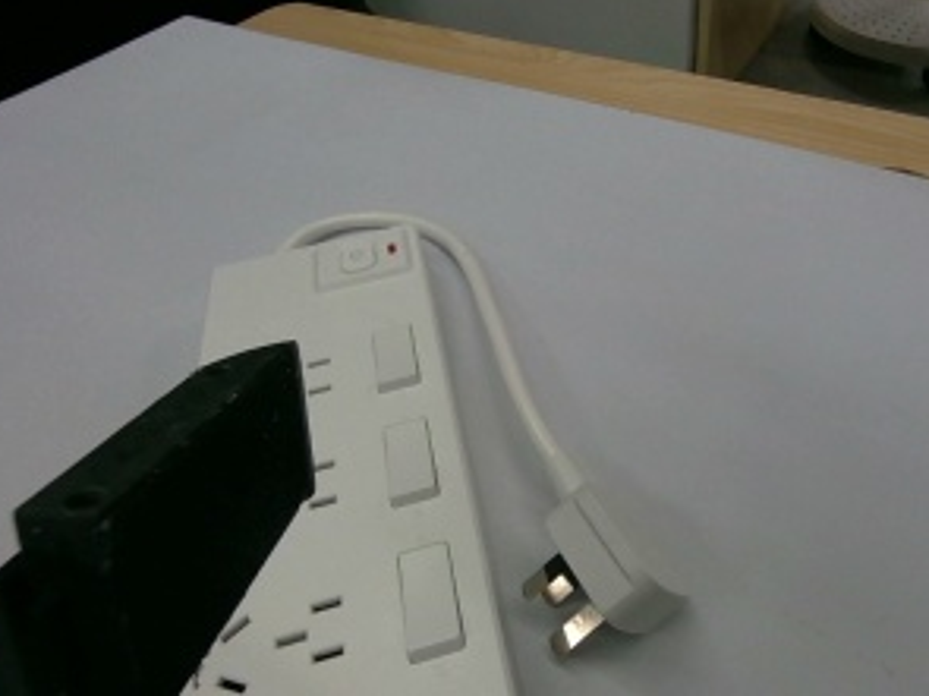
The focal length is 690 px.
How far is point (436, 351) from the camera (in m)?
0.236
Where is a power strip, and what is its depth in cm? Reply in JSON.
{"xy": [363, 618], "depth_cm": 17.2}
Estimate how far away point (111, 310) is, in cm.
30.2
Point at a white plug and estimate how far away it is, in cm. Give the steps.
Position in the image: (609, 565)
Edges: (558, 505), (624, 630)
Span in the image = sqrt((624 - 558)^2 + (630 - 505)^2) = 141 px
Physical span ≈ 3.5 cm
Depth = focal length * physical span / span in the image = 690 * 3.5 / 141 = 17.1 cm
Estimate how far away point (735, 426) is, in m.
0.235
